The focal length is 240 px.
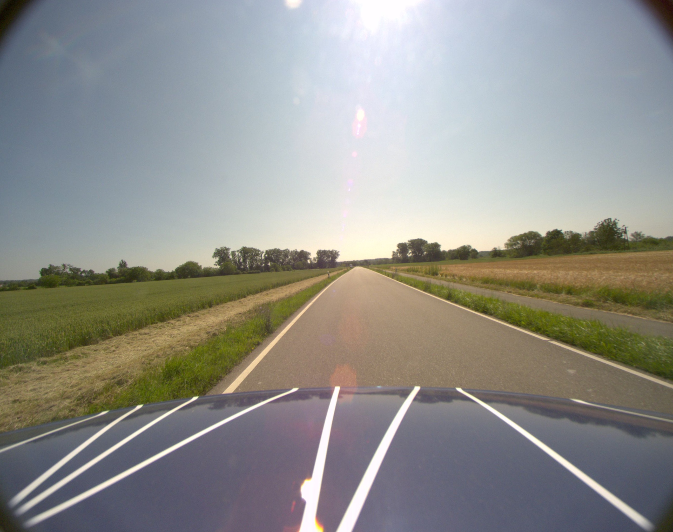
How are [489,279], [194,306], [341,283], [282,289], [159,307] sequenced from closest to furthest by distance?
[159,307] < [194,306] < [489,279] < [341,283] < [282,289]

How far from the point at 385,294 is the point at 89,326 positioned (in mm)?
12679

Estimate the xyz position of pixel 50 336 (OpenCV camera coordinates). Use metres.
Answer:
(-9.33, 2.19, 7.67)

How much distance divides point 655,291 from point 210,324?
1568cm

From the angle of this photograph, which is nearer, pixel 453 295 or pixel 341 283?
pixel 453 295

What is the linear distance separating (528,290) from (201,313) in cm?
1736

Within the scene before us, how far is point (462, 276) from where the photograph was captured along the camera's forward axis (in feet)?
64.1

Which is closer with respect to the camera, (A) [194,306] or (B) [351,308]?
(B) [351,308]

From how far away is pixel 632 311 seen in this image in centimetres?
743

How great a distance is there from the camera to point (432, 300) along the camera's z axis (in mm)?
10606

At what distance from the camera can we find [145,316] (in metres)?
10.8

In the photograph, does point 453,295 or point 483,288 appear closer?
point 453,295

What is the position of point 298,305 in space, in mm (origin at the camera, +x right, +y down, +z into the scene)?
(-1552, 1456, 9442)

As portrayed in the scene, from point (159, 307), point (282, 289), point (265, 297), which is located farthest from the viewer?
point (282, 289)

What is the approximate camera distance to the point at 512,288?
1307 centimetres

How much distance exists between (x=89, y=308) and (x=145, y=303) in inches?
136

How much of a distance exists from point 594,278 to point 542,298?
4.79 m

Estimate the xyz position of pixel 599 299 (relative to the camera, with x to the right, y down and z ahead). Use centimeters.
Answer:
(938, 111, 848)

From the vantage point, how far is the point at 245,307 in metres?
14.1

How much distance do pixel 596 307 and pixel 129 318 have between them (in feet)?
58.8

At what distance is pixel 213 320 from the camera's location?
35.4ft

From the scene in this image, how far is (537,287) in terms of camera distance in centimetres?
1174

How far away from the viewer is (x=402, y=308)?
887cm
